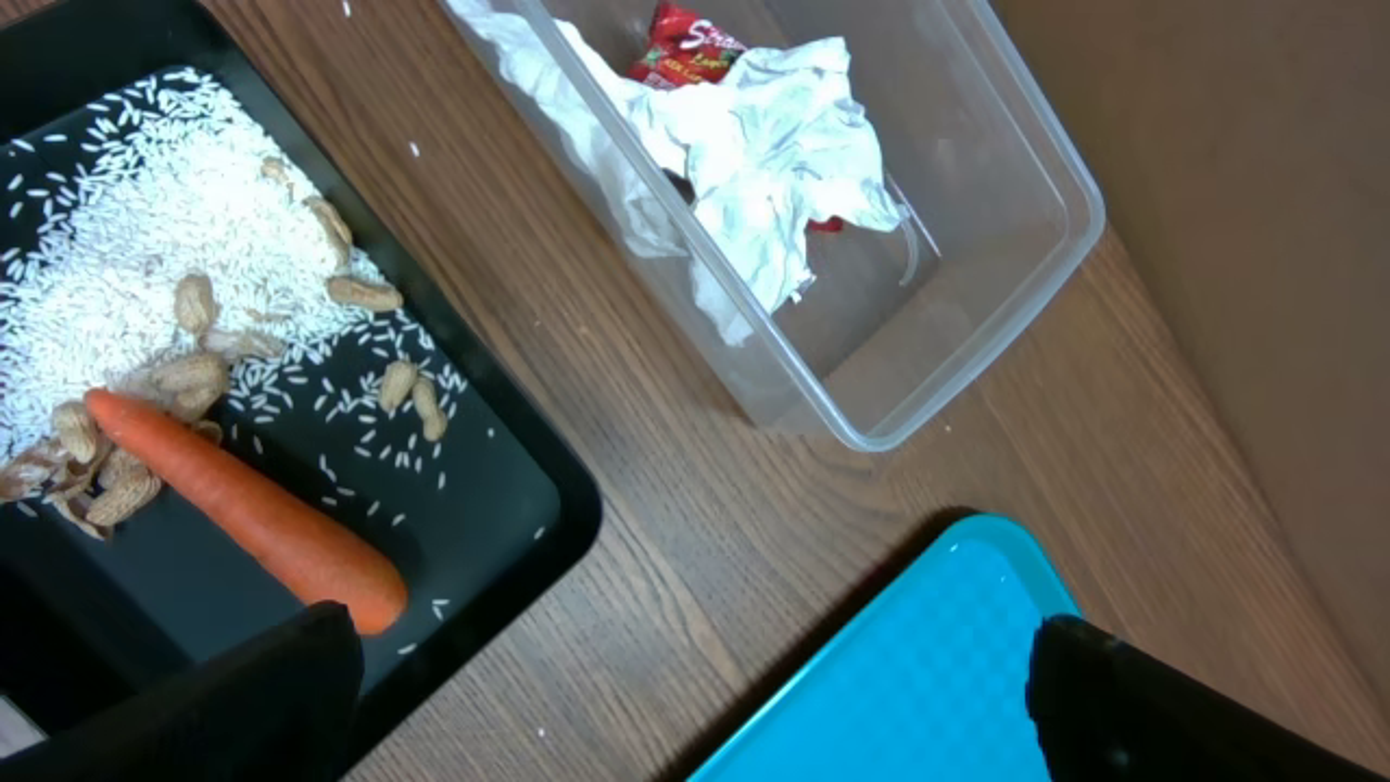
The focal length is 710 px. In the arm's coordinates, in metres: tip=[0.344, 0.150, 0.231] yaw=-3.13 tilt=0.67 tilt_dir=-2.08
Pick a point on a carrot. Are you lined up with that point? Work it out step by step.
Carrot: pixel (307, 550)
Going straight down, the gripper lands at: (495, 522)
Offset right in the image ≈ -0.072 m
Offset up in the image ≈ -0.008 m
Image right, in the arm's axes = (cos(yaw), sin(yaw)) = (cos(-3.13), sin(-3.13)) = (-1.000, -0.012)
Image up, in the arm's axes = (-sin(yaw), cos(yaw)) = (0.012, -1.000)
Move = offset right × image right + offset up × image up = -0.072 × (-1.000, -0.012) + (-0.008) × (0.012, -1.000) = (0.072, 0.009) m
Goal = tip + move = (0.344, 0.150) + (0.072, 0.009) = (0.416, 0.159) m
Length of the move = √(0.072² + 0.009²) = 0.073 m
Lined up (within 0.02 m)? 0.073 ≥ 0.02, so no
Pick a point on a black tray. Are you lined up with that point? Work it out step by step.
Black tray: pixel (142, 604)
Going straight down, the gripper lands at: (495, 522)
Offset right in the image ≈ -0.129 m
Offset up in the image ≈ -0.030 m
Image right, in the arm's axes = (cos(yaw), sin(yaw)) = (cos(-3.13), sin(-3.13)) = (-1.000, -0.012)
Image up, in the arm's axes = (-sin(yaw), cos(yaw)) = (0.012, -1.000)
Move = offset right × image right + offset up × image up = -0.129 × (-1.000, -0.012) + (-0.030) × (0.012, -1.000) = (0.129, 0.032) m
Goal = tip + move = (0.344, 0.150) + (0.129, 0.032) = (0.473, 0.182) m
Length of the move = √(0.129² + 0.032²) = 0.133 m
Lined up (within 0.02 m)? 0.133 ≥ 0.02, so no
